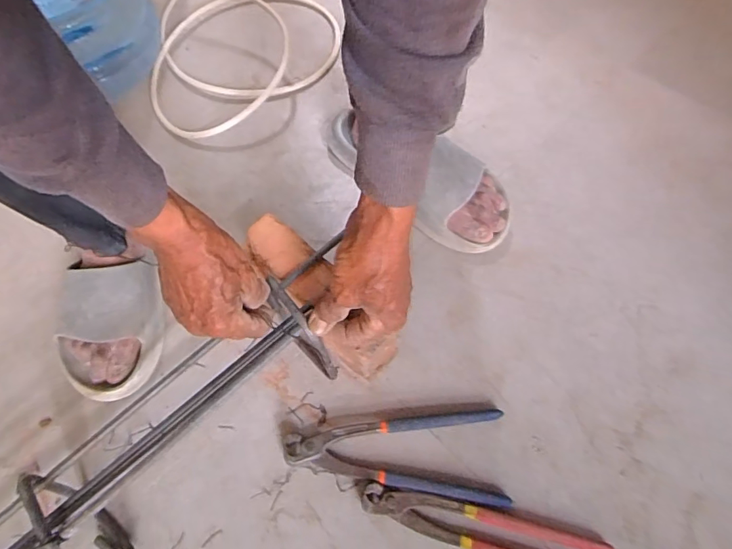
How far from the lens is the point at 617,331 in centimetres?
53.4

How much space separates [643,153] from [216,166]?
565mm

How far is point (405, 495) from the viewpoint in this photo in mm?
454

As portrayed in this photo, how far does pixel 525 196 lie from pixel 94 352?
1.806 feet

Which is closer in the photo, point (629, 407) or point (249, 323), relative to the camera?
point (249, 323)

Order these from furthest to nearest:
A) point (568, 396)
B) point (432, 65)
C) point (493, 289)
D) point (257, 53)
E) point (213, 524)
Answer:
1. point (257, 53)
2. point (493, 289)
3. point (568, 396)
4. point (213, 524)
5. point (432, 65)

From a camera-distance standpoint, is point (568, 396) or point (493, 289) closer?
point (568, 396)

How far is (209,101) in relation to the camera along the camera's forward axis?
0.726 meters

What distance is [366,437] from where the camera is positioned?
0.489 meters

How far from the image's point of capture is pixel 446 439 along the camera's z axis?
49.3 cm

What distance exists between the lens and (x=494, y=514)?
0.448 m

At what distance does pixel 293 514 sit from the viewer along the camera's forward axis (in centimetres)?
45.9

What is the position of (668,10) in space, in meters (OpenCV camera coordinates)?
(0.481, -0.422, 0.799)

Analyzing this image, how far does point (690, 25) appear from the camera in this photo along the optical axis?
31.37 inches

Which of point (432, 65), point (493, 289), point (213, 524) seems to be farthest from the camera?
point (493, 289)

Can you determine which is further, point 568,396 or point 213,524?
point 568,396

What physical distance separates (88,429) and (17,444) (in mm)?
74

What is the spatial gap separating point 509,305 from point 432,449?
0.183 meters

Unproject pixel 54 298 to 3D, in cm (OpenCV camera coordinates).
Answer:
(-38.6, 3.0, 56.4)

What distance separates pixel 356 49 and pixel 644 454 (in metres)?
0.455

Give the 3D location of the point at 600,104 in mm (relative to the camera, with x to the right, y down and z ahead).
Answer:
(328, -241, 698)

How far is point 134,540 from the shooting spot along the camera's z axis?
445mm

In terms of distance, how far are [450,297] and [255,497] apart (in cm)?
30.2
